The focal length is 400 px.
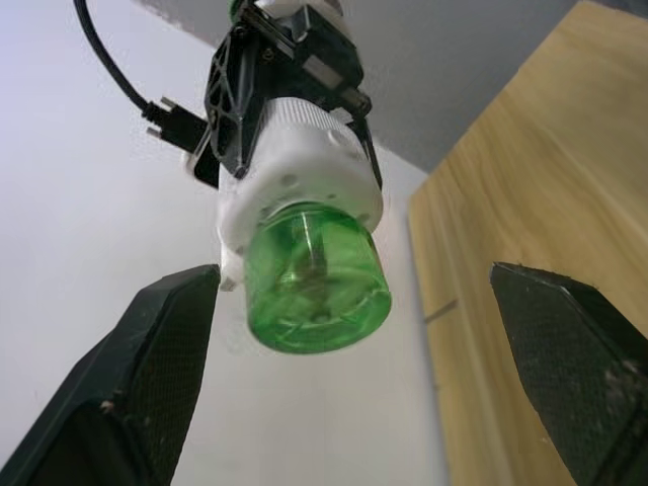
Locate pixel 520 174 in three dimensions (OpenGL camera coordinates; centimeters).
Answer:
(18.4, 6.1, -37.3)

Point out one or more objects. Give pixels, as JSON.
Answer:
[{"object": "bottle", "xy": [315, 279]}]

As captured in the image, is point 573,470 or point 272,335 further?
point 272,335

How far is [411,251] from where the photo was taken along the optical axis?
0.52m

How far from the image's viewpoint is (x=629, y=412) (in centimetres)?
5.9

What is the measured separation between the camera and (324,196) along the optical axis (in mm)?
133

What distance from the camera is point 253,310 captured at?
0.12 m

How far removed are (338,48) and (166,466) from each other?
15.7 centimetres

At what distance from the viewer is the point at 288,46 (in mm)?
158

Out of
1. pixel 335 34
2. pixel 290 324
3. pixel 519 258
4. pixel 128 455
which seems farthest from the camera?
pixel 519 258

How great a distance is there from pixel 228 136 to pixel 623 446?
0.416ft

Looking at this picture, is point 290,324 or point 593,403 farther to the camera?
point 290,324

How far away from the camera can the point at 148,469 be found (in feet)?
0.21

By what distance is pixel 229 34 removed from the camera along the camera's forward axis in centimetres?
15.8

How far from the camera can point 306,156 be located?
12.3cm

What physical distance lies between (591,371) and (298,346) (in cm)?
7.9

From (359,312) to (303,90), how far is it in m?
0.10

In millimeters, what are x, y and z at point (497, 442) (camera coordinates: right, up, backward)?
(116, -135, -266)
